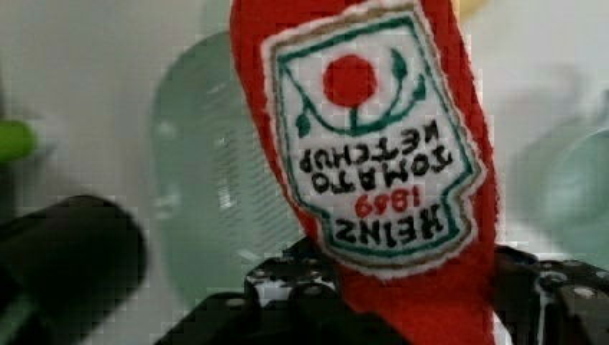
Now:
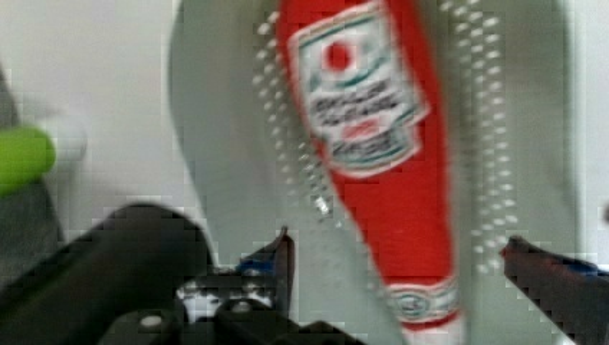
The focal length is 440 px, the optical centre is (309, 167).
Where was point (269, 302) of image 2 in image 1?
on the gripper
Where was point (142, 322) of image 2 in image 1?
on the gripper
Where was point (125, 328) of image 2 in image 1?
on the gripper
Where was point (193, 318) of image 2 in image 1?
on the gripper
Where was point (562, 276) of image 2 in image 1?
on the gripper
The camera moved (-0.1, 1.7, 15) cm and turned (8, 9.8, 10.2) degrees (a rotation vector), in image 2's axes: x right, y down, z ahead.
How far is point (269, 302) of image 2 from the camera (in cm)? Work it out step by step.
Match in image 1: it moves with the camera, so can't triangulate
Depth ≈ 10.9 cm
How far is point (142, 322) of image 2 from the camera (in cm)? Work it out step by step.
Match in image 1: it moves with the camera, so can't triangulate
Depth ≈ 9.5 cm
